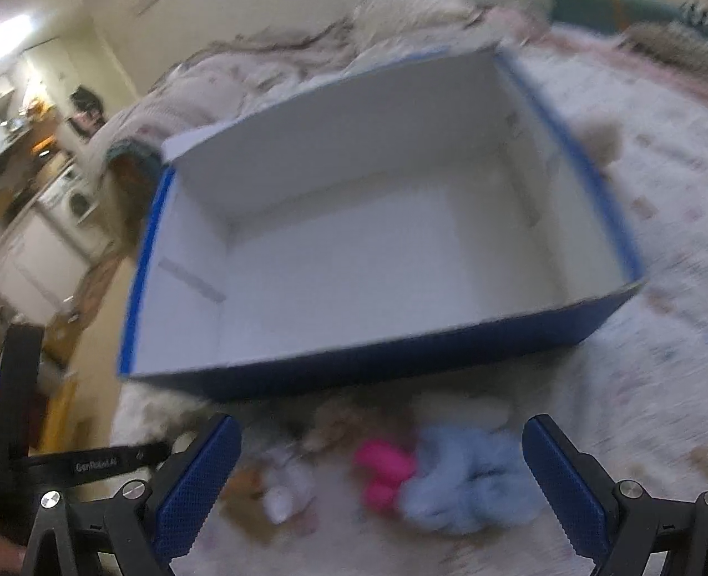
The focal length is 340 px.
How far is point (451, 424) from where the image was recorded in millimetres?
181

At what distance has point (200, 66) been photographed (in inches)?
36.13

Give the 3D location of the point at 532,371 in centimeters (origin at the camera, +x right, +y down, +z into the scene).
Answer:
(12.6, 5.7, 21.2)

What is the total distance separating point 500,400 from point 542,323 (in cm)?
8.8

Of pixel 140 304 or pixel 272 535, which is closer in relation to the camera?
pixel 272 535

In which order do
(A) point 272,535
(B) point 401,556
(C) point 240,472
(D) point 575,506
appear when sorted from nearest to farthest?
(D) point 575,506 < (B) point 401,556 < (A) point 272,535 < (C) point 240,472

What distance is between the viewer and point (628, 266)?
0.405 ft

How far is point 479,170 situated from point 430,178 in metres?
0.050

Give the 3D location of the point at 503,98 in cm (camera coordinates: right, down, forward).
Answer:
(12.8, -17.3, 25.0)

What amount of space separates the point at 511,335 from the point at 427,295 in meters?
0.116

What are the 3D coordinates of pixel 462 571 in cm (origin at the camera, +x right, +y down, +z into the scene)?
(6.1, 16.7, 14.3)

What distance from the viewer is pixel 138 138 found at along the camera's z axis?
51.1 cm

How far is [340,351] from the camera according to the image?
0.157 meters

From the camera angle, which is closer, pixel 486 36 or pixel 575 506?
pixel 575 506

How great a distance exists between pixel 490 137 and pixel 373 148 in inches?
4.69

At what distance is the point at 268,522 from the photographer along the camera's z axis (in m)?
0.202

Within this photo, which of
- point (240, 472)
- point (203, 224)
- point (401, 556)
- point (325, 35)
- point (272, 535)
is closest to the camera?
point (401, 556)

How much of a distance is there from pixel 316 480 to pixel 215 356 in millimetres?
169

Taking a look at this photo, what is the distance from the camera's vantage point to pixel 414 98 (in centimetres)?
27.1

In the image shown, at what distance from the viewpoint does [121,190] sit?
589 mm

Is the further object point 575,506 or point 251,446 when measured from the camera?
point 251,446

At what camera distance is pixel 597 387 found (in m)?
0.182

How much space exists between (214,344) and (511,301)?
0.281 meters
